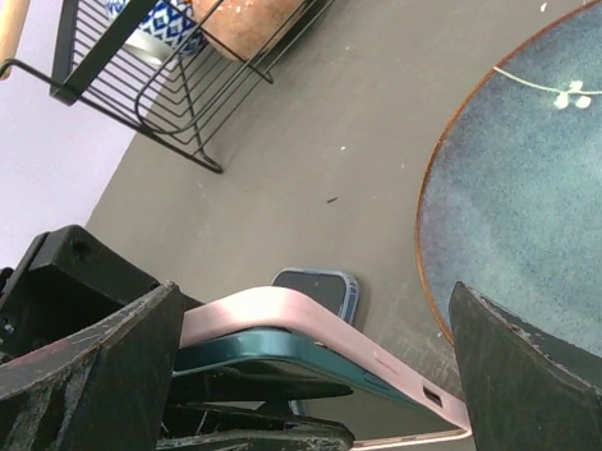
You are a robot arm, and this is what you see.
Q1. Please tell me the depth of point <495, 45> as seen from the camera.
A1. around 12.3 inches

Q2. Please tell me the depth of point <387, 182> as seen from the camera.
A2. around 12.9 inches

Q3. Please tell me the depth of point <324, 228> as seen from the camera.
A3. around 13.9 inches

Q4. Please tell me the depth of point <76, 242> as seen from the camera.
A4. around 7.2 inches

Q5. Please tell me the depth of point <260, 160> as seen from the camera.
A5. around 17.5 inches

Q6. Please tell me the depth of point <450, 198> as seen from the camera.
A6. around 10.4 inches

